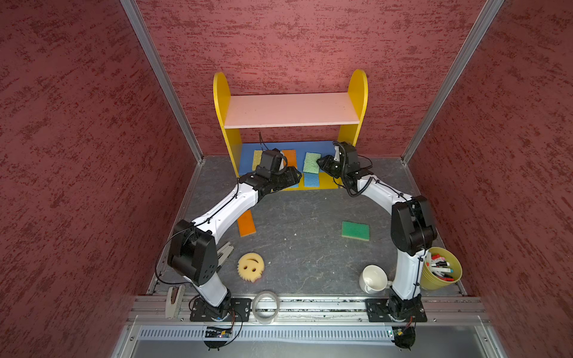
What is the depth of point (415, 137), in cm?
114.2
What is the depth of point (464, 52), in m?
0.825
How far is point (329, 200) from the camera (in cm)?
105.4
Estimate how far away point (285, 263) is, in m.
0.861
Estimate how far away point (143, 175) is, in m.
0.808
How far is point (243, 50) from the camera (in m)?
0.831
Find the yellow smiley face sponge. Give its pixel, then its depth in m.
(251, 265), 0.822 m
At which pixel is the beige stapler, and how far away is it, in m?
(175, 295), 0.757 m
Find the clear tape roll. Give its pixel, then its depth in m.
(266, 304), 0.775 m
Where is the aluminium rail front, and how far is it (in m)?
(145, 312), 0.751 m
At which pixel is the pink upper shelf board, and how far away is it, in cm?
(302, 109), 83.4 cm
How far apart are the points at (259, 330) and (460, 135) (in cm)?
106.0
